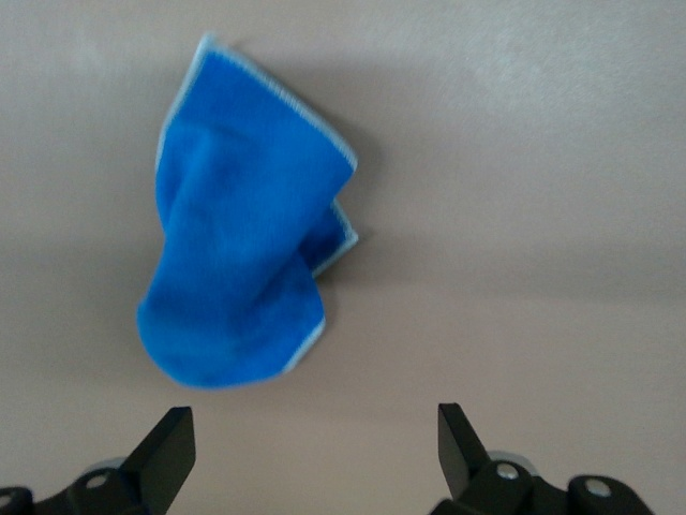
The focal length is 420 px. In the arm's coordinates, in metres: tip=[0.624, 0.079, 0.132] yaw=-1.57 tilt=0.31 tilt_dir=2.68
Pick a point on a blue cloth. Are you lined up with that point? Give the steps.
Blue cloth: at (253, 168)
Where the gripper would land: (356, 269)
Error right in the picture: about -0.059 m
Error up in the picture: about 0.073 m
Picture right, in the arm's axes = (cos(yaw), sin(yaw)) = (cos(-1.57), sin(-1.57)) = (0.001, -1.000)
Picture up, in the arm's axes = (-sin(yaw), cos(yaw)) = (1.000, 0.001)
Move = error right * picture right + error up * picture up = -0.059 * (0.001, -1.000) + 0.073 * (1.000, 0.001) = (0.073, 0.059) m
New position = tip + move = (0.624, 0.079) + (0.073, 0.059) = (0.697, 0.138) m
Length of the move = sqrt(0.073^2 + 0.059^2) = 0.094 m
Lined up (within 0.02 m)? 0.094 >= 0.02, so no
